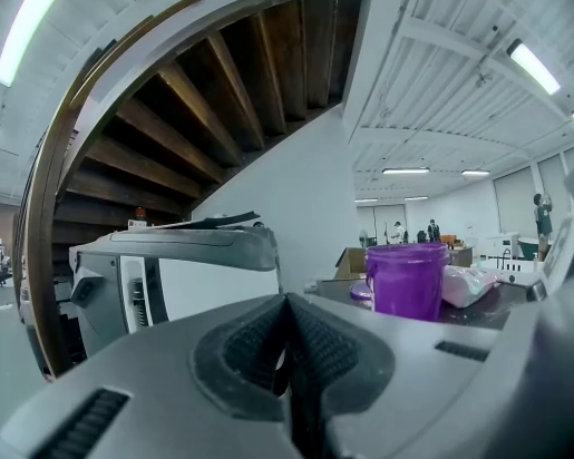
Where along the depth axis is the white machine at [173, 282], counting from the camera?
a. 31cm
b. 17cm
a
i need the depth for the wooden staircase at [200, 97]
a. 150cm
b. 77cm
b
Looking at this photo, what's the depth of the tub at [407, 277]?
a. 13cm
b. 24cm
b
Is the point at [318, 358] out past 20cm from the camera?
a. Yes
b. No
b
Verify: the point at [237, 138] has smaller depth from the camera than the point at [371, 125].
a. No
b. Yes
b
